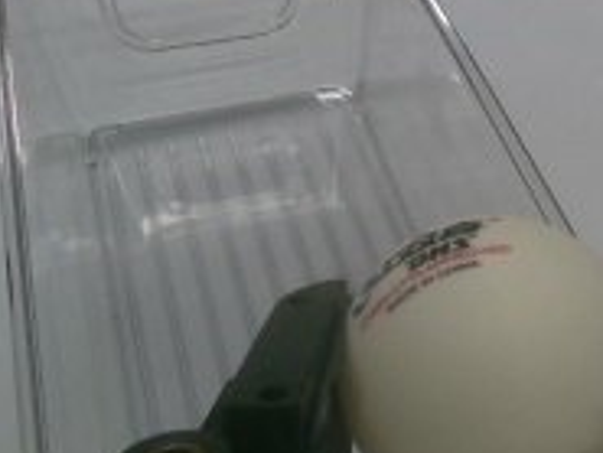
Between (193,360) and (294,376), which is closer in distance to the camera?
(294,376)

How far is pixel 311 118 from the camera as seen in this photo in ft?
0.84

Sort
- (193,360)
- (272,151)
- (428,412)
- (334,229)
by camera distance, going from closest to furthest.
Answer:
1. (428,412)
2. (193,360)
3. (334,229)
4. (272,151)

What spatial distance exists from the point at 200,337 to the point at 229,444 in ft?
0.45

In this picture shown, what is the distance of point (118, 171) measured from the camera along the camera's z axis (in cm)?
24.4

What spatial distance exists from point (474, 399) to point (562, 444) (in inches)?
0.46

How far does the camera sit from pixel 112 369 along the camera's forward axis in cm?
20.1

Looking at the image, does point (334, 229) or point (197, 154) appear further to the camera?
point (197, 154)

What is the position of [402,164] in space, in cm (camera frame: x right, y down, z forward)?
(3.5, -2.1, 24.3)

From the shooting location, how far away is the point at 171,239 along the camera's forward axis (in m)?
0.23

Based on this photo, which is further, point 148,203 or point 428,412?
point 148,203

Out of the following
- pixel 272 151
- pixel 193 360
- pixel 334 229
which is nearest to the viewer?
pixel 193 360

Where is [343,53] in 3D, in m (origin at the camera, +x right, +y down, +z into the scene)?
(0.017, -0.065, 0.275)

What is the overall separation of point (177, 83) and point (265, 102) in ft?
0.10

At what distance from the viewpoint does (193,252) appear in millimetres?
224

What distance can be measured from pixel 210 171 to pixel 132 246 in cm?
3.6

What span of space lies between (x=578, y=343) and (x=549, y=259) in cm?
1.0

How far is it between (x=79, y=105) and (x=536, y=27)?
17.5cm

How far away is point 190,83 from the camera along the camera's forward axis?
265 millimetres

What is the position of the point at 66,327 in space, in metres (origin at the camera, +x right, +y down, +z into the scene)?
(-0.065, 0.029, 0.210)

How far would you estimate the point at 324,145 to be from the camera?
248 mm

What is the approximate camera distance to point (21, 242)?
14.1 cm

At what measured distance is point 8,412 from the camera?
0.20 metres
